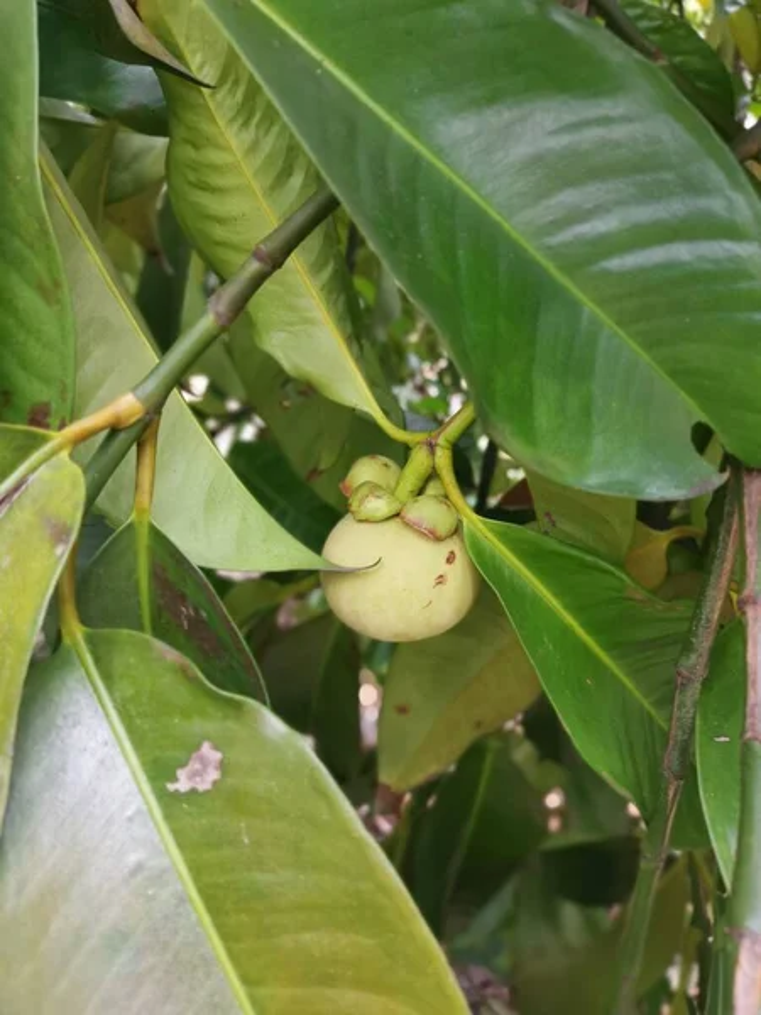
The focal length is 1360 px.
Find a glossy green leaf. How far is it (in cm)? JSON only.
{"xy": [181, 437], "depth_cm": 40.5}
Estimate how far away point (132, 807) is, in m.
0.334
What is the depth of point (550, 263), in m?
0.341
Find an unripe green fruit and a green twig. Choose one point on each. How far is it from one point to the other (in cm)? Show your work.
Unripe green fruit: pixel (398, 581), depth ≈ 39.0 cm
Green twig: pixel (208, 334), depth ≈ 36.7 cm
Difference in the image plane ≈ 8.5 cm
Depth difference = 39.0 − 36.7 = 2.3 cm
Total distance = √(difference in the image plane² + depth difference²) = √(8.5² + 2.3²) = 8.8 cm
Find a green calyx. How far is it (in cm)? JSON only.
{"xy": [371, 474], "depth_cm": 41.5}
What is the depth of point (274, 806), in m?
0.335
